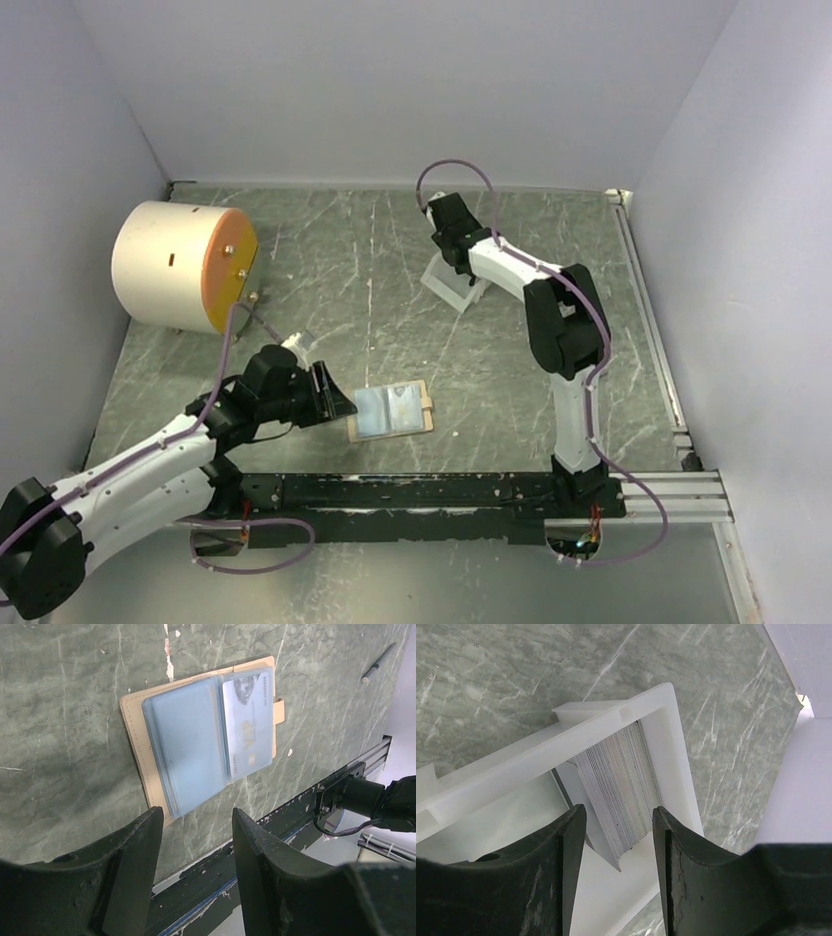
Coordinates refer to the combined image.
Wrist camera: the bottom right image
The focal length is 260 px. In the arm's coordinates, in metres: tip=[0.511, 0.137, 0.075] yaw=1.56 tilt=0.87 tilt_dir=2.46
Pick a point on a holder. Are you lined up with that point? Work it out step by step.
Holder: pixel (669, 747)
Going straight down, the gripper lands at: (613, 802)
Gap right in the image ≈ 0.030 m
Gap up in the image ≈ 0.033 m
Image right, in the arm's axes = (cos(yaw), sin(yaw)) = (cos(1.56), sin(1.56)) = (0.011, 1.000)
Image up, in the arm's axes = (-sin(yaw), cos(yaw)) = (-1.000, 0.011)
Move = gap right * image right + gap up * image up = 0.030 * (0.011, 1.000) + 0.033 * (-1.000, 0.011) = (-0.033, 0.030) m
Target = tip + move = (0.511, 0.137) + (-0.033, 0.030) = (0.478, 0.167) m
Length of the move = sqrt((-0.033)^2 + 0.030^2) = 0.045 m
Lined up (within 0.02 m)? 0.045 >= 0.02, so no
